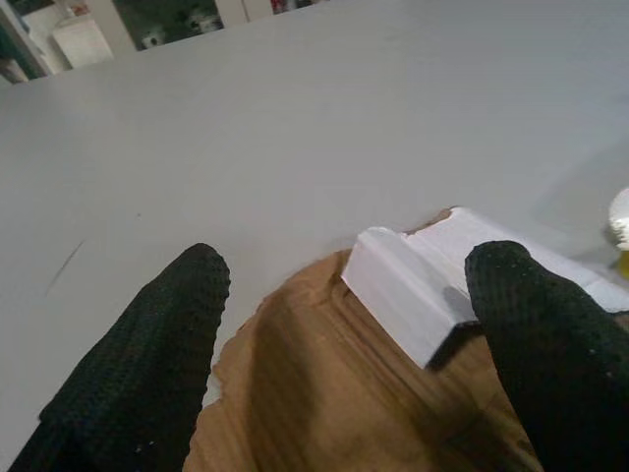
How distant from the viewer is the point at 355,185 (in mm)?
178

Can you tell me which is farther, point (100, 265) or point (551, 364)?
point (100, 265)

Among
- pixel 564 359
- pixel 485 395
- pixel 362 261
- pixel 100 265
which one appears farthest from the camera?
pixel 100 265

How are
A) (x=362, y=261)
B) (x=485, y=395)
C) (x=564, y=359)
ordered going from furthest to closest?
(x=362, y=261) → (x=485, y=395) → (x=564, y=359)

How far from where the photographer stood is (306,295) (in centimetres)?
13.4

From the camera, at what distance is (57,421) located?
5.3 centimetres

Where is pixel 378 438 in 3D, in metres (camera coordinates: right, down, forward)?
(0.015, 0.050, 0.097)

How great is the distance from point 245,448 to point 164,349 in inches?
2.06

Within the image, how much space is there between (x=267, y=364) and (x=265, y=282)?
3.3cm

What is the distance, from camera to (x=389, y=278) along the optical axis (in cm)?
12.1

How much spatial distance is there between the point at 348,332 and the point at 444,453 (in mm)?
41

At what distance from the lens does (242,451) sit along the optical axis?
10.2 cm

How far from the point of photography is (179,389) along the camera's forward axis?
6.7cm

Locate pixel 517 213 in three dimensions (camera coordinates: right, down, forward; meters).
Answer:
(0.072, -0.008, 0.144)

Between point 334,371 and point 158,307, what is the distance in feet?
0.192

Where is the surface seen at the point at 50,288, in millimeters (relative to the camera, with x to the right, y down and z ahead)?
(-118, 24, 175)

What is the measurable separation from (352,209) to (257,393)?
0.083 metres

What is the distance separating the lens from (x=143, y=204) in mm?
210

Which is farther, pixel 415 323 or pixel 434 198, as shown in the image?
pixel 434 198

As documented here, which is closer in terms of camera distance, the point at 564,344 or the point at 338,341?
the point at 564,344

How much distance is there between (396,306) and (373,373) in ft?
0.068

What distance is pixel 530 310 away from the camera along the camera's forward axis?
0.073 meters

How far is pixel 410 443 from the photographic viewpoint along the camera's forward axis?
0.095m
